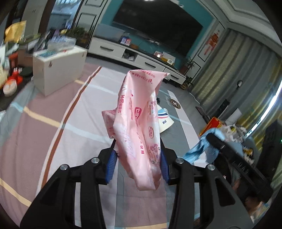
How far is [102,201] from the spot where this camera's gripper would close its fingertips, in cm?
14.9

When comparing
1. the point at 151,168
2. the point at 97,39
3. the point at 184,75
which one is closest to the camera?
the point at 151,168

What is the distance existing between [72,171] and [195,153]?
0.16m

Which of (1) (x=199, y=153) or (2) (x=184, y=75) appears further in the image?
(2) (x=184, y=75)

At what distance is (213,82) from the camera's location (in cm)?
204.7

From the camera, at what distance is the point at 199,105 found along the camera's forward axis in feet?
7.63

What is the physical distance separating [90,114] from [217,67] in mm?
2900

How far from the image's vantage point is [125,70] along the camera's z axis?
5.713 feet

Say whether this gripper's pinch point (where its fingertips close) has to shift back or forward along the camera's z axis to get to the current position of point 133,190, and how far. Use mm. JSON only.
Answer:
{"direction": "forward", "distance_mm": 60}

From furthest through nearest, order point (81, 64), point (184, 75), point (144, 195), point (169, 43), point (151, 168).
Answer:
point (184, 75)
point (169, 43)
point (81, 64)
point (144, 195)
point (151, 168)

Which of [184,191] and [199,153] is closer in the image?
[184,191]

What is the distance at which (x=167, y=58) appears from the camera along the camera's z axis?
6.657ft

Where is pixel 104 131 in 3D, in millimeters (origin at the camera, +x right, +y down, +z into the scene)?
(-83, 46, 268)

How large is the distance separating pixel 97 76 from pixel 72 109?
9.23 inches

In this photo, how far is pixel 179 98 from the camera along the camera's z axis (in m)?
1.96

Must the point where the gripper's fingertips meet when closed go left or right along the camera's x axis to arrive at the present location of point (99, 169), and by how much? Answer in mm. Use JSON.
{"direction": "left", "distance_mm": 28}

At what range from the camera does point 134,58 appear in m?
1.75

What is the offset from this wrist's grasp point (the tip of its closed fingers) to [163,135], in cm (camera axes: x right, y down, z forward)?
(9.0, 4.1, 22.6)

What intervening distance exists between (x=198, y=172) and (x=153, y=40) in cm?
225.6

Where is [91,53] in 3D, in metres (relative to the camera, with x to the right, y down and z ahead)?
(-0.777, -1.027, 1.526)

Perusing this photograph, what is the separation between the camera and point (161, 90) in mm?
632

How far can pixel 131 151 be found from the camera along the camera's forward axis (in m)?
0.09

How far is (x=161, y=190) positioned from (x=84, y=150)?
20.6 centimetres

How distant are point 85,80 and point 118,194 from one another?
15.60 inches

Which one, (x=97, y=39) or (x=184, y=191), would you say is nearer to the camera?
(x=184, y=191)

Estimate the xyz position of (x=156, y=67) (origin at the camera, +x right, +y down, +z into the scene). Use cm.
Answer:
(36.5, -87.9, 190.8)

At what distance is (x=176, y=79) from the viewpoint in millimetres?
2171
